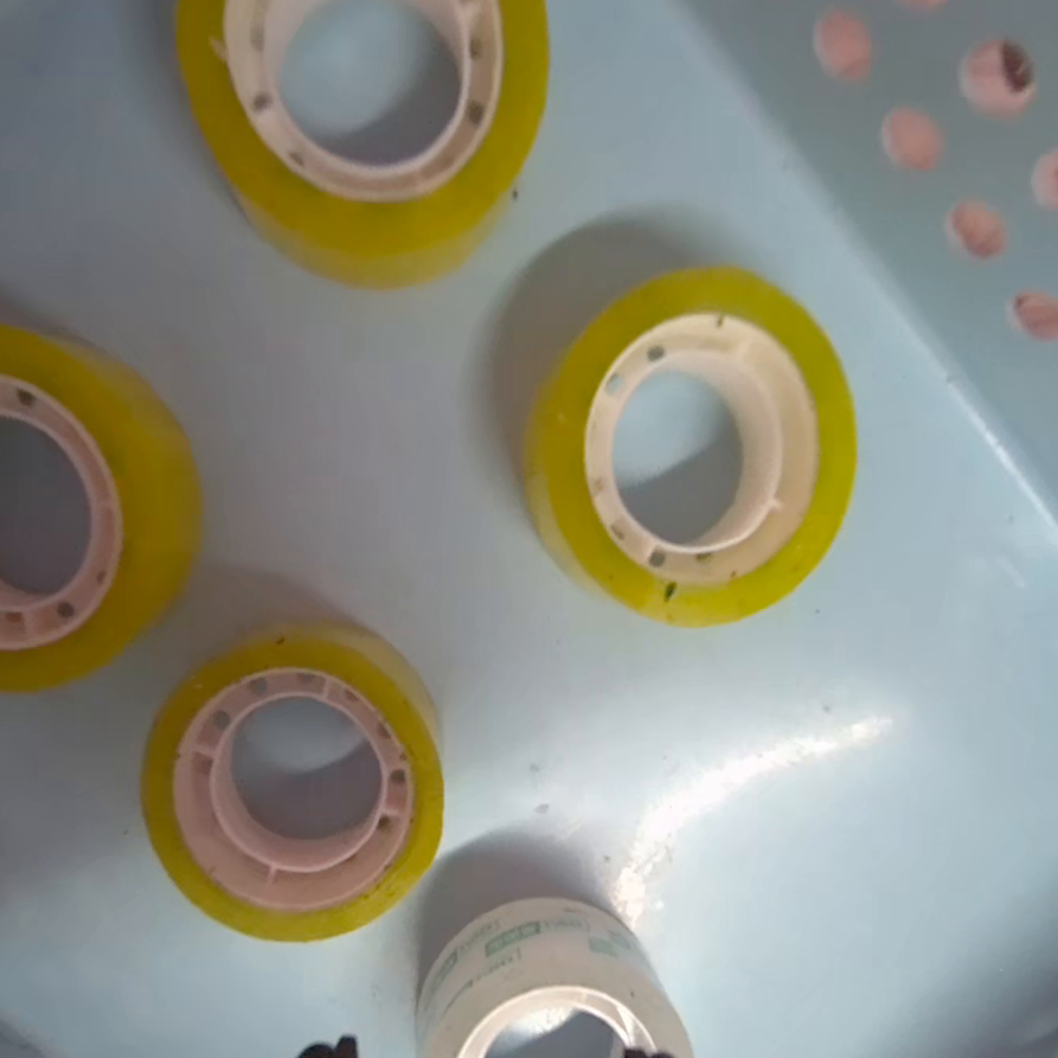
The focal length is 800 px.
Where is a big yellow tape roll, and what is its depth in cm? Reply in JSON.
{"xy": [392, 224], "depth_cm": 10.9}
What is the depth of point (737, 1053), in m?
0.15
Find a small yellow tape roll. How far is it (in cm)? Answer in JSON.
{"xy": [289, 890], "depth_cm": 12.8}
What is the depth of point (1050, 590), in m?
0.14
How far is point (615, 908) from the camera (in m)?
0.15
